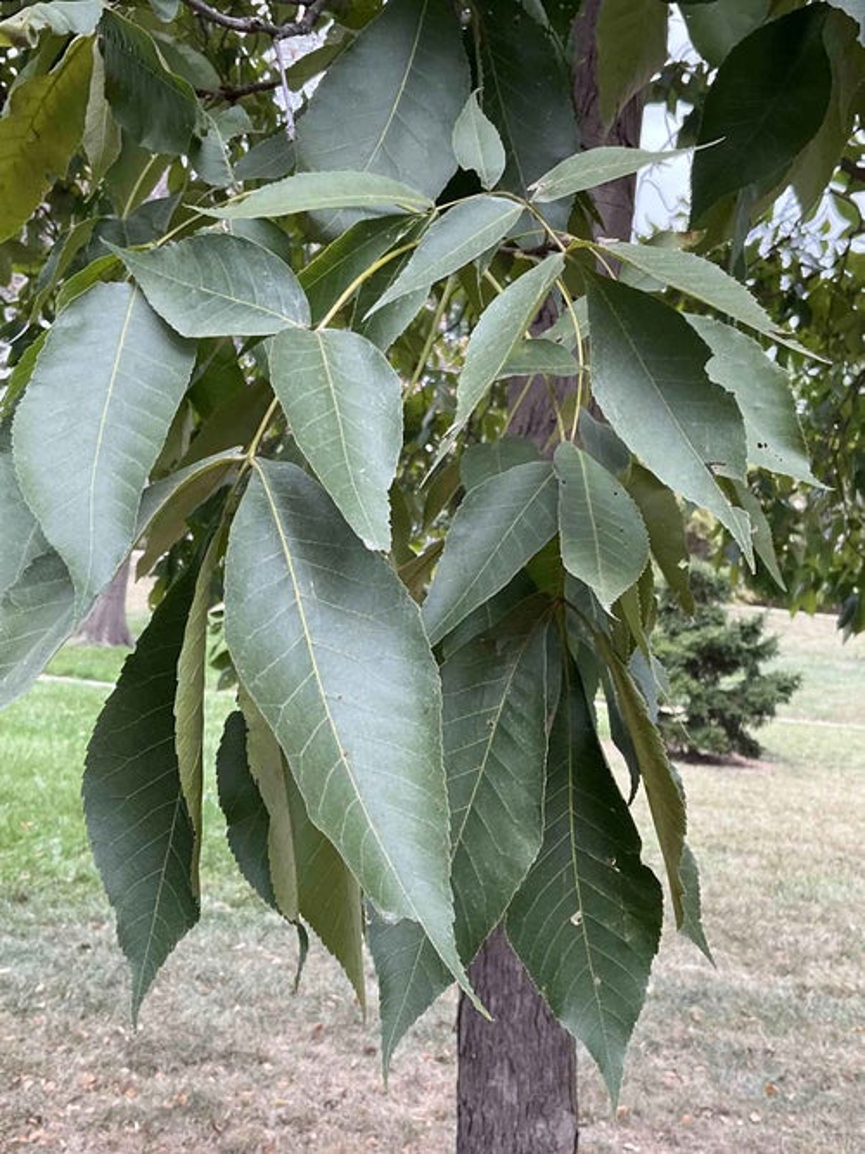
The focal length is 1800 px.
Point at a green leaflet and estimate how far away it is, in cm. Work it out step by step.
Pixel: (345, 691)
Opposite edges: (262, 462), (464, 987)
Size in the image = sqrt((464 - 262)**2 + (987 - 462)**2) = 563 px
Physical size ~ 17.0 cm
Depth = focal length * physical size / size in the image = 1800 * 17.0 / 563 = 54.4 cm
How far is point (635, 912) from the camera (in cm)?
56.9
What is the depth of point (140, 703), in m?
0.563
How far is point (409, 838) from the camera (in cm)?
54.0
